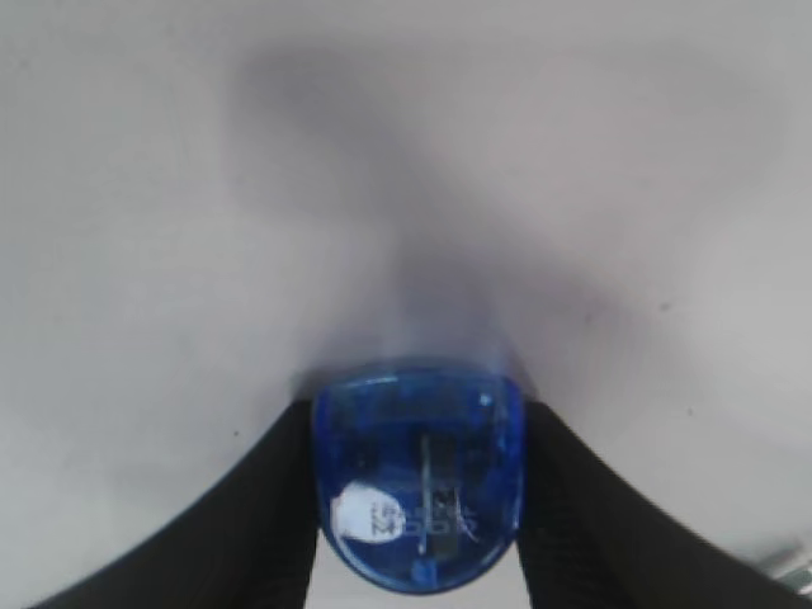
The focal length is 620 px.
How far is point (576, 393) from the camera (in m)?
0.117
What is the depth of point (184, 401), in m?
0.115
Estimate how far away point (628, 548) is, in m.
0.073
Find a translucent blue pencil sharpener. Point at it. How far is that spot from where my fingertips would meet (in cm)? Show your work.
Where the fingertips would meet: pixel (418, 447), depth ≈ 12.0 cm
Translucent blue pencil sharpener: pixel (419, 444), depth ≈ 10.3 cm
Ahead = object depth - fingertip depth = 10.3 - 12.0 = -1.7 cm
Right of the fingertips ≈ 0.0 cm
Down from the fingertips ≈ -0.5 cm
Distance = √(ahead² + right² + down²) = √((-1.7)² + 0.0² + (-0.5)²) = 1.8 cm
